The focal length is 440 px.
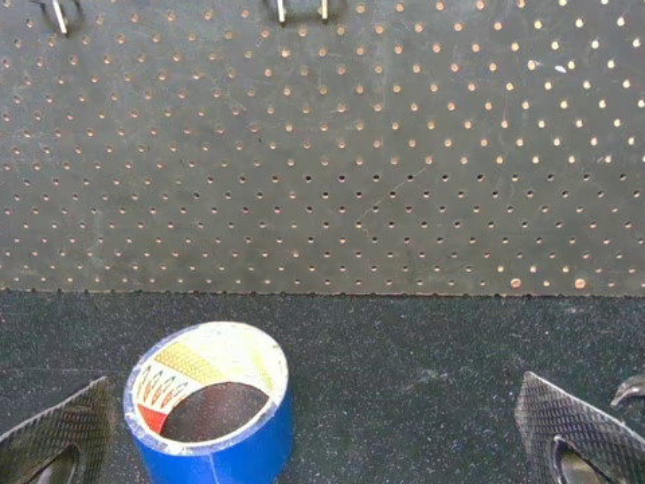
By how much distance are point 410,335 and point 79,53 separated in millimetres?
316

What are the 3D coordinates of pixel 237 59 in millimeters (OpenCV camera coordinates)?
(-59, -126, 305)

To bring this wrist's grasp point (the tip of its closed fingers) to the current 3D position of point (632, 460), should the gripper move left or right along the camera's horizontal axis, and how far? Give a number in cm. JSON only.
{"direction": "right", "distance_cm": 4.8}

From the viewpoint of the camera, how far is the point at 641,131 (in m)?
0.307

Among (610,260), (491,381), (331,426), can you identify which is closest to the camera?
(331,426)

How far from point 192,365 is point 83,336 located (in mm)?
122

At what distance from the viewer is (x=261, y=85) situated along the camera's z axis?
31.1 centimetres

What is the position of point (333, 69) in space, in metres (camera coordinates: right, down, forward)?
(0.008, -0.119, 0.304)

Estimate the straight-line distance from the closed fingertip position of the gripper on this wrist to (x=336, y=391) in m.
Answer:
0.203

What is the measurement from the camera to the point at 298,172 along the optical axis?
0.336 metres

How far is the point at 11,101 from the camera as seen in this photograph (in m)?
0.328

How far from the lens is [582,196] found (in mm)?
329

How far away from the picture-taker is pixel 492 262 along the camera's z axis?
35.6 cm

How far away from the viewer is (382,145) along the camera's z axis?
323 mm

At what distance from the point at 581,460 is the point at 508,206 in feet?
0.930

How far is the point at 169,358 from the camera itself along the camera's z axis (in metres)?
0.266

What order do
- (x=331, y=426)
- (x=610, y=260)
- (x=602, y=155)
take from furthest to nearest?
(x=610, y=260), (x=602, y=155), (x=331, y=426)

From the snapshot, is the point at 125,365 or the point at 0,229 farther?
the point at 0,229

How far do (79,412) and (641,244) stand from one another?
393mm

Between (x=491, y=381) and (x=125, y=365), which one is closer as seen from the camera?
(x=491, y=381)

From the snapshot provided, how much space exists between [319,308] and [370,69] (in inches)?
7.39

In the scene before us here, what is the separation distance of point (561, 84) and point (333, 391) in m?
0.257

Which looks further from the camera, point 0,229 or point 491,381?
point 0,229

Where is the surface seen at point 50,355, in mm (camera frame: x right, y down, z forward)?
(-206, 86, 326)

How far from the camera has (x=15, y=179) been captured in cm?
35.4

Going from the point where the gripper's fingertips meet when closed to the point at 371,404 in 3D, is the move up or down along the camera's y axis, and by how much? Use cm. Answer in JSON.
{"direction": "down", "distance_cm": 7.2}

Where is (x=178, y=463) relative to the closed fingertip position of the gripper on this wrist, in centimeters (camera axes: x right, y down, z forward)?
(-6.6, 7.2, 10.3)
